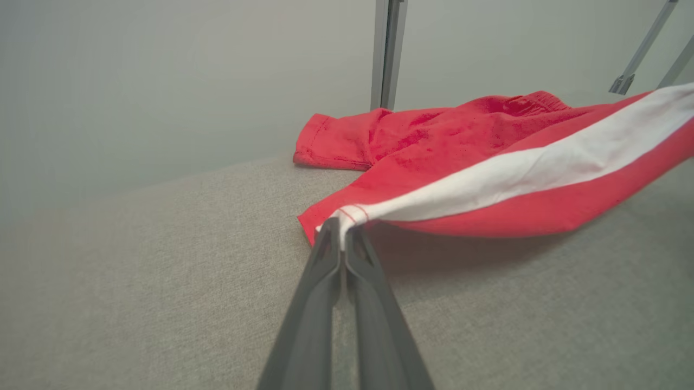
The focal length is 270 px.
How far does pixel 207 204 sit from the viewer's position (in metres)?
0.252

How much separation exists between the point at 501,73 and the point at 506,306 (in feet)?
2.485

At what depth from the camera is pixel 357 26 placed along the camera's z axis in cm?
51.0

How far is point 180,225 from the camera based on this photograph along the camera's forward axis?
233mm

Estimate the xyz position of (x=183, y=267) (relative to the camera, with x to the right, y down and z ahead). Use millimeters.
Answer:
(-121, 59, 198)

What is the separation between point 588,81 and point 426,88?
0.660 meters

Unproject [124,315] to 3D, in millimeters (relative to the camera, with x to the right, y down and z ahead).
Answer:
(-147, 85, 172)

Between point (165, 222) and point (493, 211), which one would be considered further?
point (165, 222)

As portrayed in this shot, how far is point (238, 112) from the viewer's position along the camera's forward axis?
1.691 ft

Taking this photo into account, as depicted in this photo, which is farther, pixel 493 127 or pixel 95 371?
pixel 493 127

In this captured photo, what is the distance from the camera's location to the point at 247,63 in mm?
470

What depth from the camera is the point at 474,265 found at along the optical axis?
187mm

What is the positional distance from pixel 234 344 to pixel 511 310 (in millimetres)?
168

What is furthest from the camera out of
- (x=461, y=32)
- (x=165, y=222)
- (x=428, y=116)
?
(x=461, y=32)

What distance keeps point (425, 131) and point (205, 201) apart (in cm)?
22.7

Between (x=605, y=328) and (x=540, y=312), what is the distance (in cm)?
3.9

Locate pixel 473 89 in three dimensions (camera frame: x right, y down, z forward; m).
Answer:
(0.346, -0.270, 0.726)

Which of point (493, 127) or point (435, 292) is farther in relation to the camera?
point (493, 127)

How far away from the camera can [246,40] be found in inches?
17.65

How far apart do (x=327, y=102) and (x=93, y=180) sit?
18.39 inches

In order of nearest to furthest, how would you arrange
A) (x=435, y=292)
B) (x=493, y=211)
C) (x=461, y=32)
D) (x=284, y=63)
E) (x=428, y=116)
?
(x=493, y=211), (x=435, y=292), (x=428, y=116), (x=284, y=63), (x=461, y=32)

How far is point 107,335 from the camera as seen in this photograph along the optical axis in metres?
0.162

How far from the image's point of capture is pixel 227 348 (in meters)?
0.154
